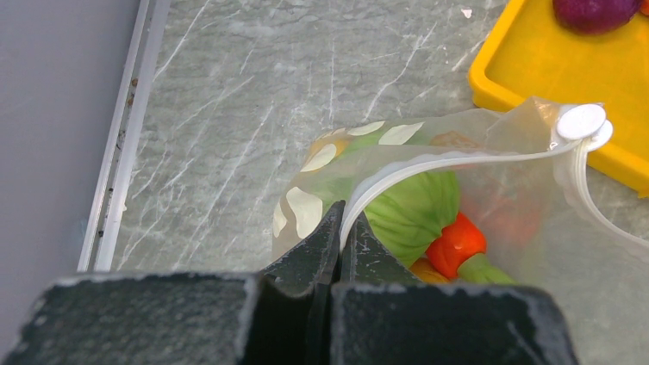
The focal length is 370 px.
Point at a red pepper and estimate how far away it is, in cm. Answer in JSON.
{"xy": [460, 243], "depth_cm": 25.6}
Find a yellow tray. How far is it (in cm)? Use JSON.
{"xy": [640, 70], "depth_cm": 36.7}
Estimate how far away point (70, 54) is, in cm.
35.8
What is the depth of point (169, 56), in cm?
39.1
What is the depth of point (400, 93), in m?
0.372
